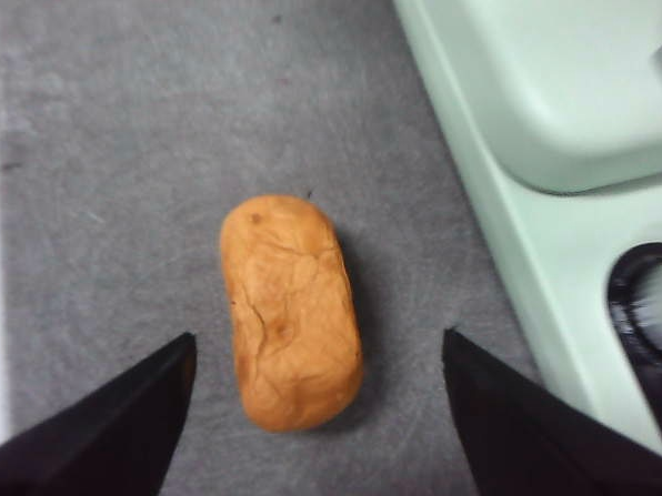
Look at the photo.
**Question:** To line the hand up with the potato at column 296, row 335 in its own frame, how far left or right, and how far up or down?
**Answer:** To center the potato at column 296, row 335 on the tool axis, the gripper moves 9 mm left and 24 mm down.

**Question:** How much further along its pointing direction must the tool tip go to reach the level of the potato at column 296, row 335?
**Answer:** The approach depth from the fingertips to the potato at column 296, row 335 is about 42 mm.

